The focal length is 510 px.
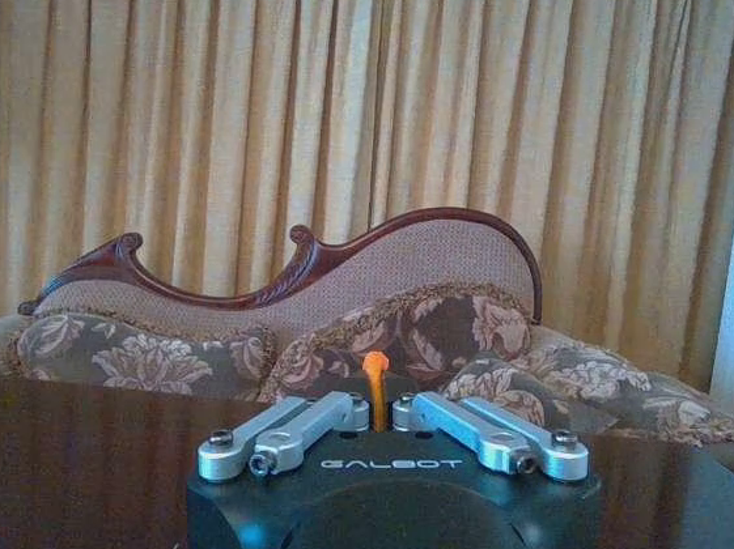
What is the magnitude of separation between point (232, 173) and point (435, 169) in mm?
868

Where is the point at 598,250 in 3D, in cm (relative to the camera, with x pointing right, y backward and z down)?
(101.0, -226.3, -10.6)

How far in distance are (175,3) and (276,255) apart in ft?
3.730

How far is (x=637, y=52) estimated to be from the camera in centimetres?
217.7

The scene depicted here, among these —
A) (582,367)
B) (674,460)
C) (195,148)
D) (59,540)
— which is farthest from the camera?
(195,148)

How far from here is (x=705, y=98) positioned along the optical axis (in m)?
2.206

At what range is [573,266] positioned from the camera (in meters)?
2.257

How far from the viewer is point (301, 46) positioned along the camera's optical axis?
211.5cm

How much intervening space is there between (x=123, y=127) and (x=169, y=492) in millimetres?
2149

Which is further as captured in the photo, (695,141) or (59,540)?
(695,141)

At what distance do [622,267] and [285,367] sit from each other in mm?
1561

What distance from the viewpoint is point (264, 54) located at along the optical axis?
2.118 m

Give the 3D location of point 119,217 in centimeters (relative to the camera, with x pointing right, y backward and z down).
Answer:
(-107.3, -217.2, -24.7)

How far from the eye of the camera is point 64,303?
1.553 meters

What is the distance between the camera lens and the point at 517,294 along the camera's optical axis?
5.369 ft

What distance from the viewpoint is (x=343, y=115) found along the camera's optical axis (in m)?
2.113

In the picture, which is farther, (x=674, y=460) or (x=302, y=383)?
(x=302, y=383)
